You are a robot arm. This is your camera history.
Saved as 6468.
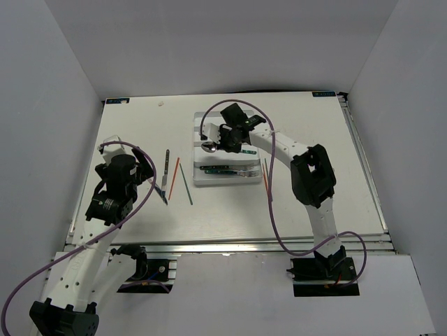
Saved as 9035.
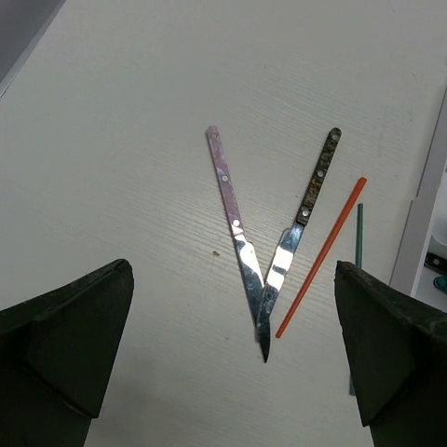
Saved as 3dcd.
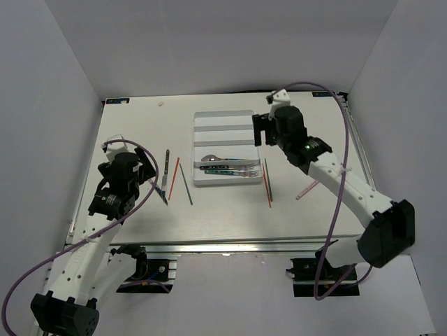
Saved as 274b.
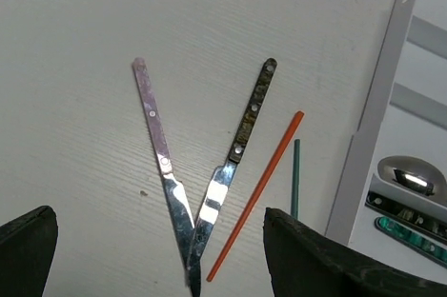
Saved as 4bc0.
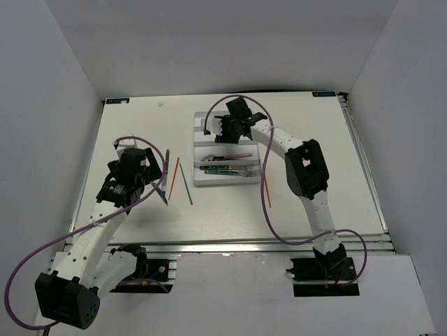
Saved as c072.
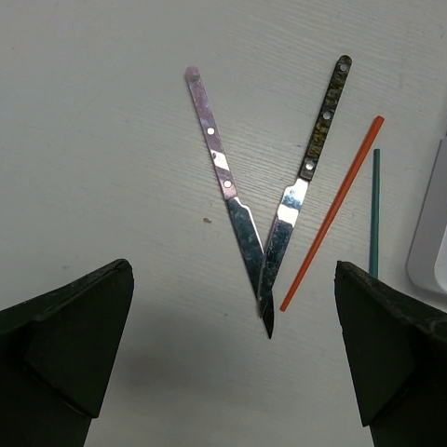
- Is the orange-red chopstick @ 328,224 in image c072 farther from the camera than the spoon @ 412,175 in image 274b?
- no
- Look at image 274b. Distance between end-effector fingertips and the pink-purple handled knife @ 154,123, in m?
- 0.211 meters
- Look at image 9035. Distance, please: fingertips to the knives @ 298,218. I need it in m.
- 0.226 meters
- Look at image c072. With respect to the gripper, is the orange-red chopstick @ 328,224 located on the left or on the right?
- right
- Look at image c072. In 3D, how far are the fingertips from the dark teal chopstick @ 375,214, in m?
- 0.207 meters
